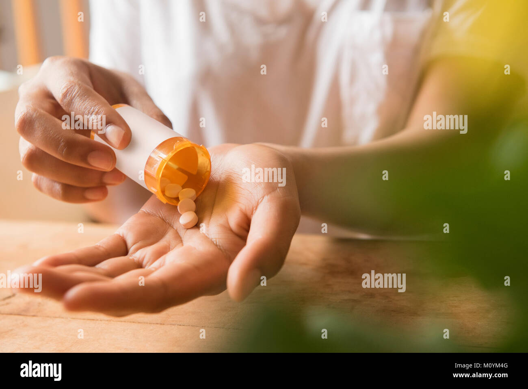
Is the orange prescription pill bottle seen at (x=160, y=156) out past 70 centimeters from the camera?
no
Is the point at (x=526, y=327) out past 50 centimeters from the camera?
no
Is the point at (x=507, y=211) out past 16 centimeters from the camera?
yes
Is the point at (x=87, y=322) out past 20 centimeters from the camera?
yes
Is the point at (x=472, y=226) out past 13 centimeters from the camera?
yes
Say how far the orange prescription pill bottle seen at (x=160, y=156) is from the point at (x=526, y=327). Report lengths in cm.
roughly 19.5 centimeters
